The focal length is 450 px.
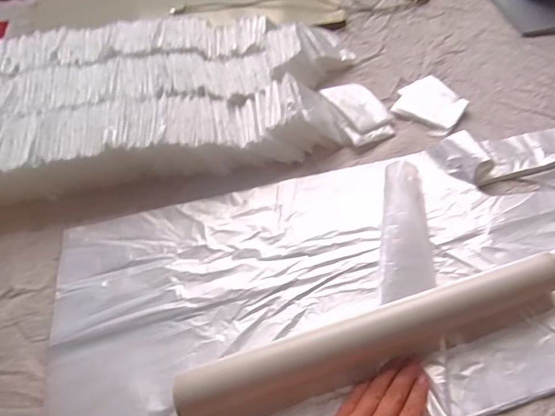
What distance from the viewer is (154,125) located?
0.56m

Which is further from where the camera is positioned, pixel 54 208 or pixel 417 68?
pixel 417 68

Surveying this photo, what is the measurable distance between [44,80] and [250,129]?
0.900 feet

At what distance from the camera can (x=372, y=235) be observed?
0.49 m

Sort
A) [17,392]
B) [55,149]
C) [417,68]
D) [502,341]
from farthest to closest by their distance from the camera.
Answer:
[417,68] → [55,149] → [17,392] → [502,341]

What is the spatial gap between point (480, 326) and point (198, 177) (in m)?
0.36

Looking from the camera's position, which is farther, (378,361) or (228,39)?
(228,39)

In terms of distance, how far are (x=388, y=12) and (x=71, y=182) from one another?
563mm

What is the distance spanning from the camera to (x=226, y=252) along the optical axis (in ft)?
1.66

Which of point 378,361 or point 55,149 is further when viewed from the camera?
point 55,149

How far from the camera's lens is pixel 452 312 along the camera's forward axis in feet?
1.36

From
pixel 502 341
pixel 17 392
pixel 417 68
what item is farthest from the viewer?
pixel 417 68

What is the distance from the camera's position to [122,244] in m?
0.53

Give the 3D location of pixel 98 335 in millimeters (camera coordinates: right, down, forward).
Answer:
(-156, 115, 464)

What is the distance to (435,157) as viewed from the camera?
1.768 ft

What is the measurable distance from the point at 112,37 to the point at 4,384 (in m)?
0.45

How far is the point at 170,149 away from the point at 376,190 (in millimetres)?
239

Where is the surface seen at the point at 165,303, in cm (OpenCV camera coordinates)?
(-10.2, 9.2, 47.8)

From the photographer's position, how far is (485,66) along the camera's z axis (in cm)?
65.0

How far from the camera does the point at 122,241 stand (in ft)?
1.75

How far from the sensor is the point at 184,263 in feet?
1.66

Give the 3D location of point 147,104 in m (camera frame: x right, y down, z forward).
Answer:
(-0.149, -0.126, 0.585)

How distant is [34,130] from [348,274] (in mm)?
394
